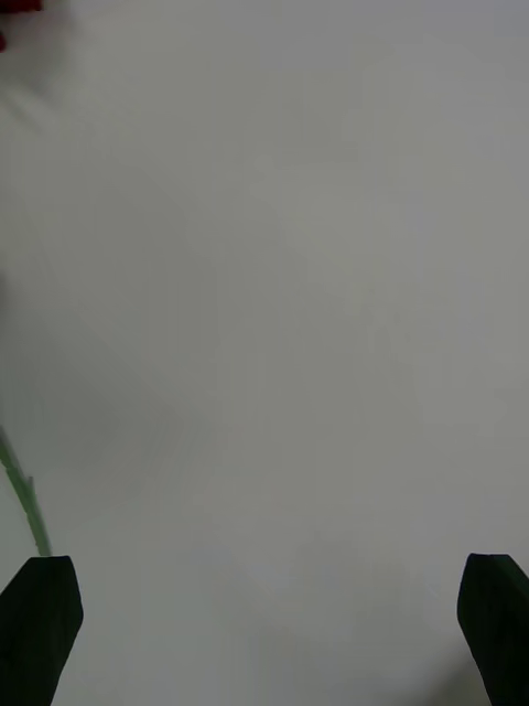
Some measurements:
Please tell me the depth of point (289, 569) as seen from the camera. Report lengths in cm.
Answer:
Estimated at 26 cm.
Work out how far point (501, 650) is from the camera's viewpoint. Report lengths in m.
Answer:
Depth: 0.08 m.
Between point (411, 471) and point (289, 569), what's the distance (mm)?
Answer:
Estimated: 96 mm.
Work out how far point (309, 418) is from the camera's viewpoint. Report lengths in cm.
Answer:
It's 25 cm away.
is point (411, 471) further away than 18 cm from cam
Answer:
Yes.
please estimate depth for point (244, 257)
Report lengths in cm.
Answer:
Around 25 cm.
